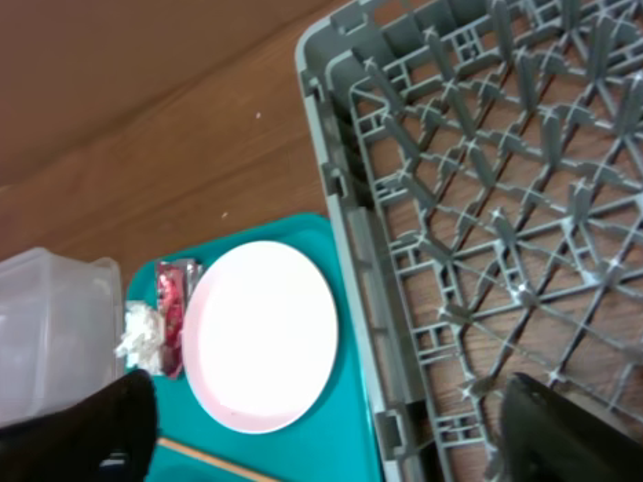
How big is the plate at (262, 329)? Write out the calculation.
True size ~ 18.5 cm
Edges: (260, 241), (260, 433)
Size in the image = 433 - 241 = 192 px
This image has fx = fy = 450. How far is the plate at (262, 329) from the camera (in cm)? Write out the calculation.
Distance from the camera = focal length * true size / size in the image = 450 * 18.5 / 192 = 43.4 cm
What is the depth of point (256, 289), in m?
0.47
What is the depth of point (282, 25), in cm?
54.6
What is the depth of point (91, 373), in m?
0.52
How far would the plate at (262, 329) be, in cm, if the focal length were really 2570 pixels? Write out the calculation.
Distance from the camera = focal length * true size / size in the image = 2570 * 18.5 / 192 = 247.6 cm
